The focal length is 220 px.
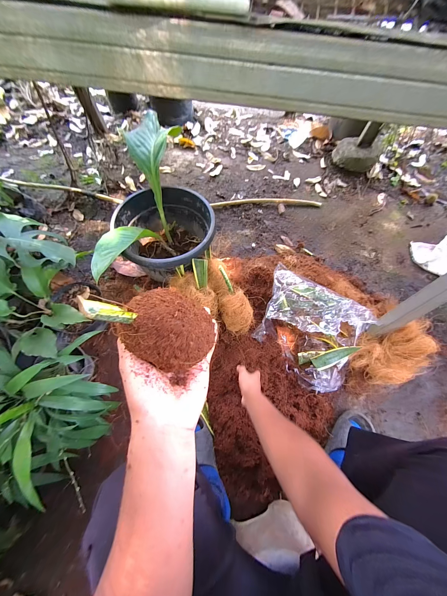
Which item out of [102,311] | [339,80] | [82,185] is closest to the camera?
[102,311]

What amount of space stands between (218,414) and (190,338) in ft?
1.875

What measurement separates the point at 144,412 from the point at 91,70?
1.495 feet

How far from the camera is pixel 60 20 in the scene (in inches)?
10.99

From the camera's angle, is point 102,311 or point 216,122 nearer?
point 102,311

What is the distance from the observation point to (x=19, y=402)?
1.689 ft

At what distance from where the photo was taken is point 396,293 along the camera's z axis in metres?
0.925

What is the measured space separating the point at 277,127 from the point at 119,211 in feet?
3.967

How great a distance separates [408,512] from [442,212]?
4.531 feet

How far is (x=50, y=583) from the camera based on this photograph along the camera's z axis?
564 mm

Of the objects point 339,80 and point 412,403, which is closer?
point 339,80

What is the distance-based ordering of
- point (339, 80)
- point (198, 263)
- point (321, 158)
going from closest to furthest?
point (339, 80)
point (198, 263)
point (321, 158)

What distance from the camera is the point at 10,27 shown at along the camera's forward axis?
290mm

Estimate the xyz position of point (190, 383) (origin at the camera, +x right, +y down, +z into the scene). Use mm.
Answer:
(-37, 94, 248)

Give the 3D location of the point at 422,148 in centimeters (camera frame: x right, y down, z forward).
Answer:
(119.5, -89.6, 134.7)

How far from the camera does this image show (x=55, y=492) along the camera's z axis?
0.623 metres

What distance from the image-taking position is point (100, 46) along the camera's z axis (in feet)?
0.972

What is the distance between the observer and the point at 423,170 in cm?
126.0

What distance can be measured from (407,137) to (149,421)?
200.5 centimetres

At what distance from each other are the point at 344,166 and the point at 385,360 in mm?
1044

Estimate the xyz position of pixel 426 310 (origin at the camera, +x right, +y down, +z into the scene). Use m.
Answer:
(0.575, 0.036, 0.634)

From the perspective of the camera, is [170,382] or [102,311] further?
[170,382]

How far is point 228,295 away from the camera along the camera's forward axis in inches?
28.67
